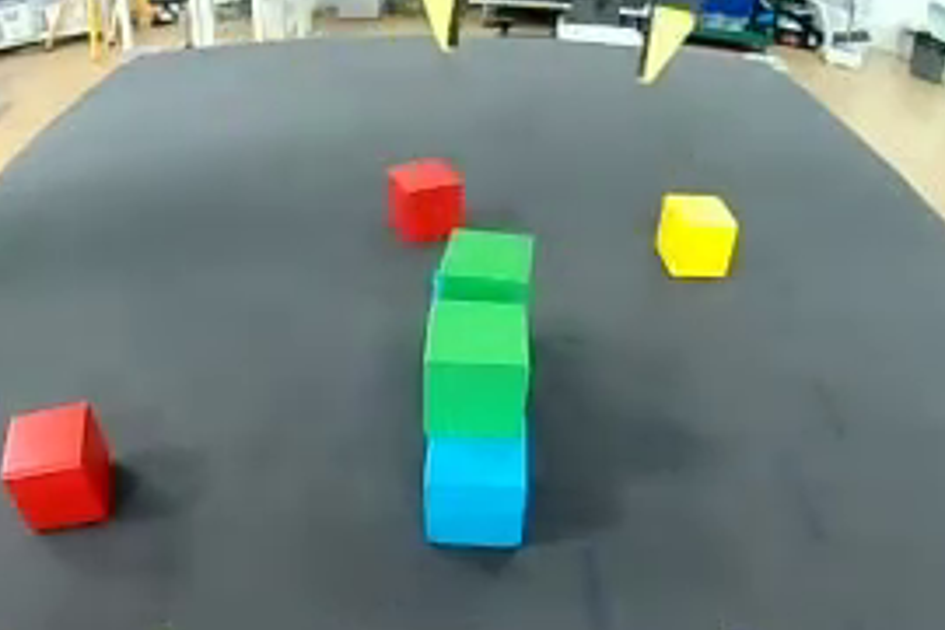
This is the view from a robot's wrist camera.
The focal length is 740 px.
[request] Hey, how wide's the green cube at (477, 337)? No need to be exact.
[reply] ~29mm
[request] Out of the red cube at (57, 456) and the yellow cube at (698, 239), which is closer in?
[reply] the red cube
[request] what's the real distance the yellow cube at (698, 239) to the red cube at (57, 456)
No need to be exact.
[reply] ~292mm
